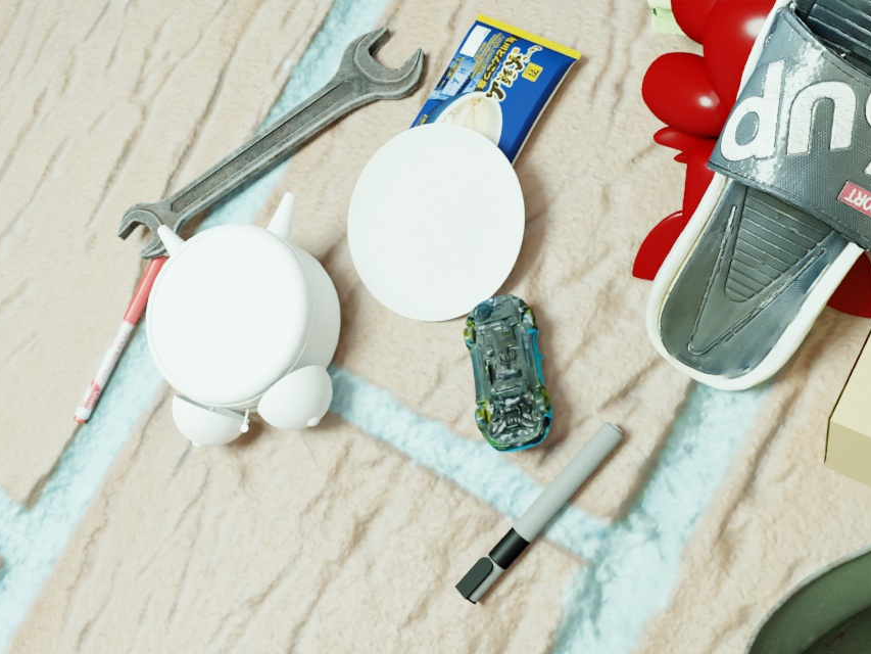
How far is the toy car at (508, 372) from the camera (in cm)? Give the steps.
Edges: (492, 297), (521, 450)
True size ≈ 10.0 cm
Apparent size = √((521 - 492)² + (450 - 297)²) = 156 px
Focal length ≈ 940 px
Distance from the camera = focal length × true size / apparent size = 940 × 10.0 / 156 = 60.3 cm
